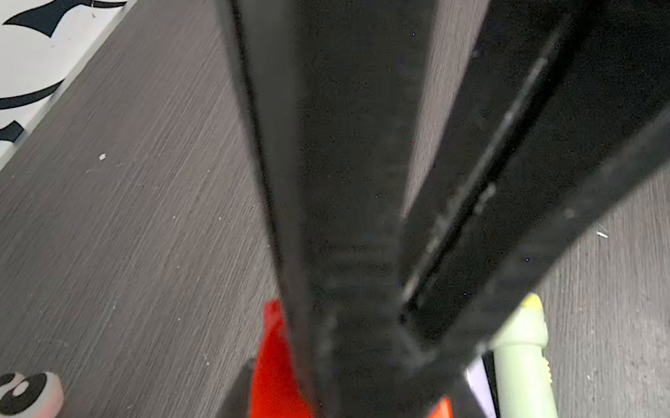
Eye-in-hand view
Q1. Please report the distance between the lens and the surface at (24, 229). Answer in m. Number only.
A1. 0.493

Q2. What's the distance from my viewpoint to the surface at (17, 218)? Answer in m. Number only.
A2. 0.499

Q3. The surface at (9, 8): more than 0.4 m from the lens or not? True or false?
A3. true

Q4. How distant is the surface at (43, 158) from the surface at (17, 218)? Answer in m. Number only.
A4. 0.069

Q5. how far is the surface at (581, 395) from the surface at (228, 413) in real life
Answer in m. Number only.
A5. 0.357

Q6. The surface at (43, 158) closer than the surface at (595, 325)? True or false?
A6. false

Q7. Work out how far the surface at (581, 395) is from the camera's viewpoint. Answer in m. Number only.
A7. 0.368

